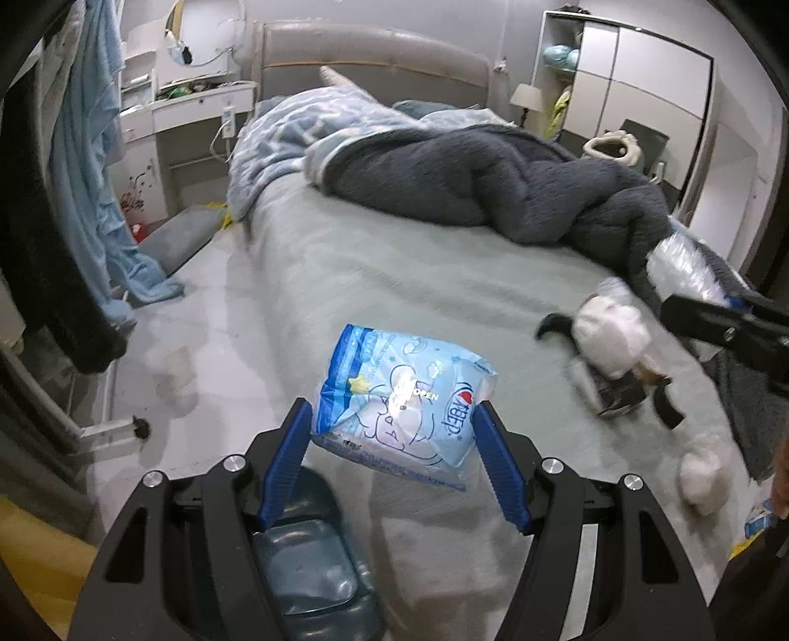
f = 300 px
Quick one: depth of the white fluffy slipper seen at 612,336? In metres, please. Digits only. 0.185
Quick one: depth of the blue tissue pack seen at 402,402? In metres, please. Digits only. 0.115
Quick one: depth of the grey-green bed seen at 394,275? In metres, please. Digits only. 0.291
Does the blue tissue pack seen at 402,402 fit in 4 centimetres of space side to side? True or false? false
